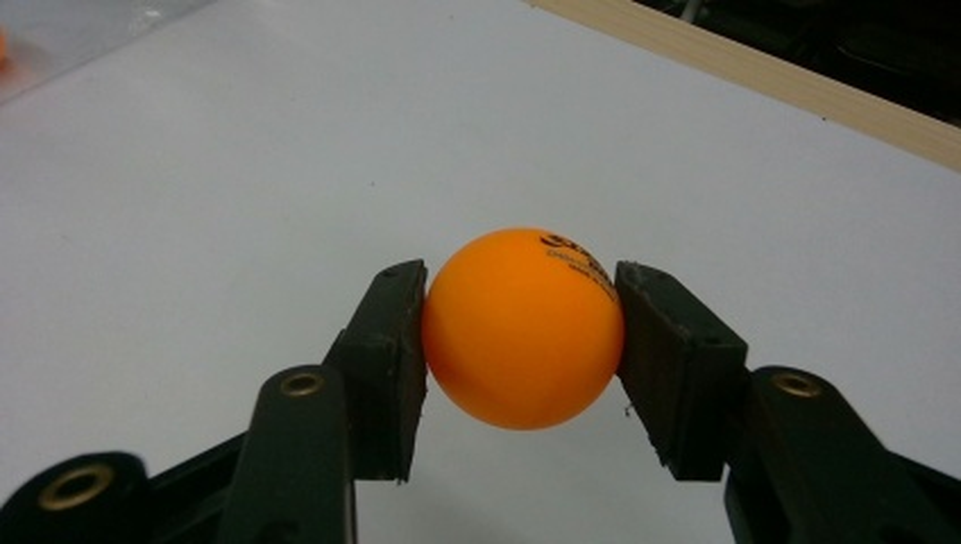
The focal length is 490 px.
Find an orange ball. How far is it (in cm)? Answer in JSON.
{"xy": [522, 327], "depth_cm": 7.8}
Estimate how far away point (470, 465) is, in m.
0.176
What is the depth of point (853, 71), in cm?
84.8
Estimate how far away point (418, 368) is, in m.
0.085
